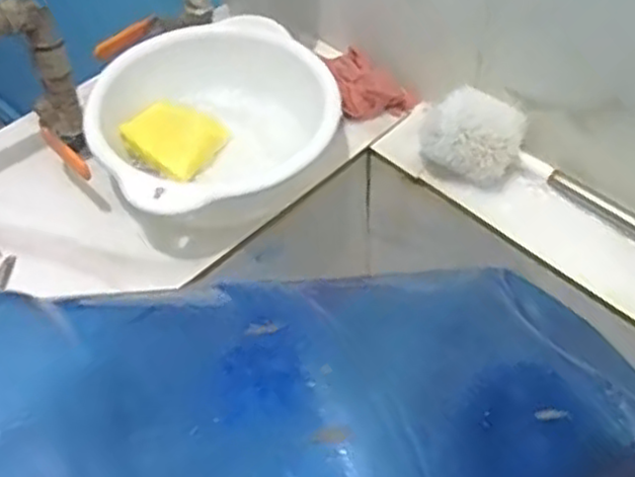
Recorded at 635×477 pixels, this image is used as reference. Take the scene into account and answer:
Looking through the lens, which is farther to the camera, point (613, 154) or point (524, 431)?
point (613, 154)

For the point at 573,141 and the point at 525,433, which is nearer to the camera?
the point at 525,433

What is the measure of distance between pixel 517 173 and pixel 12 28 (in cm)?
42.5

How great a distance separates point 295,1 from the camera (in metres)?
0.766

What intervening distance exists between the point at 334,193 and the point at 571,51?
25.2cm

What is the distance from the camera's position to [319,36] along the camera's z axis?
78.3 cm

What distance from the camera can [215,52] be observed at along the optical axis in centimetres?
67.6

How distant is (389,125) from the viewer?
717 mm

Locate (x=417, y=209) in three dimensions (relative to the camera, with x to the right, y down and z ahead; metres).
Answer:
(0.091, -0.027, 0.681)

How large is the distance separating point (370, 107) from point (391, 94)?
0.081 ft

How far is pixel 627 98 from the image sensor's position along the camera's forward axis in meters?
0.583

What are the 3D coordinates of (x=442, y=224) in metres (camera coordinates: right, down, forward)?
(0.112, -0.013, 0.673)

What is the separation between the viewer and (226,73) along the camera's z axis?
68.6 centimetres

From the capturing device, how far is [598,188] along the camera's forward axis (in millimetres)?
633

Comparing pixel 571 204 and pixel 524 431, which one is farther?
pixel 571 204

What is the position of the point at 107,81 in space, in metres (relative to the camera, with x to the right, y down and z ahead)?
(-0.178, -0.133, 0.634)

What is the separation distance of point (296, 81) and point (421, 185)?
14.7 centimetres

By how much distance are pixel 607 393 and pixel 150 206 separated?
0.331 meters

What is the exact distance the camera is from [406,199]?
0.684m

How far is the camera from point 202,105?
701 millimetres

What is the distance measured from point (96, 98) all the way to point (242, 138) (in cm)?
13.5

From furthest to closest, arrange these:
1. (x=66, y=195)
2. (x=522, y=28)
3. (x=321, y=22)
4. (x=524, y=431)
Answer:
(x=321, y=22) > (x=66, y=195) > (x=522, y=28) > (x=524, y=431)

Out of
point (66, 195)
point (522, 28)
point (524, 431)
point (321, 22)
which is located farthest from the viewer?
point (321, 22)
